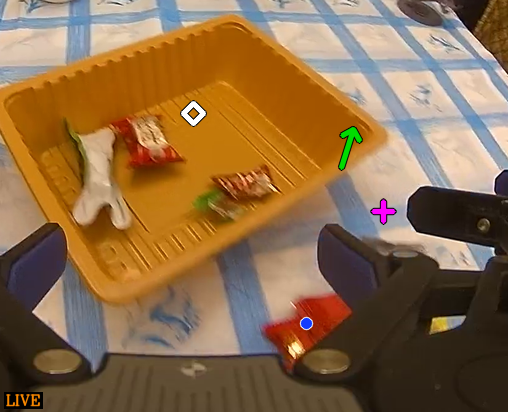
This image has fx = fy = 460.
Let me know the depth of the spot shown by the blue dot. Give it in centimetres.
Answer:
Around 32.4 centimeters.
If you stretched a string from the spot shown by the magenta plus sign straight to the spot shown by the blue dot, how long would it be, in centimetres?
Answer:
Approximately 14.6 centimeters.
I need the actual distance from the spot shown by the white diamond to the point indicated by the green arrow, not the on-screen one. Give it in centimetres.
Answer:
The distance is about 15.5 centimeters.
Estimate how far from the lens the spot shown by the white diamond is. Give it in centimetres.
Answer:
Estimated at 43.9 centimeters.
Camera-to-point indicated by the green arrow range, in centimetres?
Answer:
Estimated at 39.5 centimeters.
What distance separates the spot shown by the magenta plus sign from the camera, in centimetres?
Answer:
About 41.6 centimeters from the camera.
